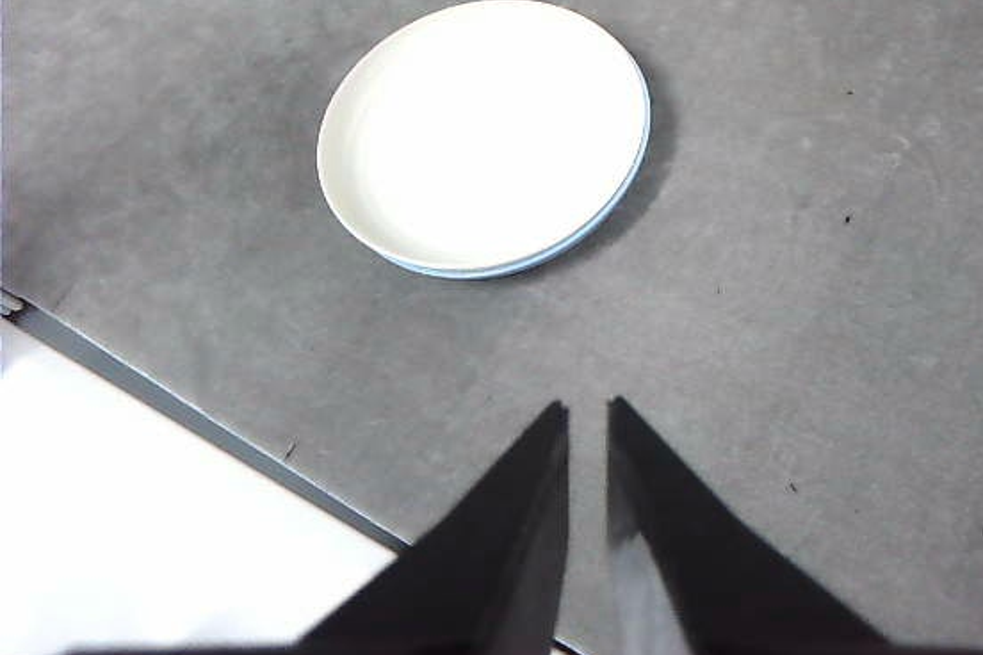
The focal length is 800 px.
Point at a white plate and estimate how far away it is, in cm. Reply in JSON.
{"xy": [485, 137], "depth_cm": 50.8}
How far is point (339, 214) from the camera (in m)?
0.469
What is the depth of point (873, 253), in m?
0.425
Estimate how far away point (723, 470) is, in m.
0.386
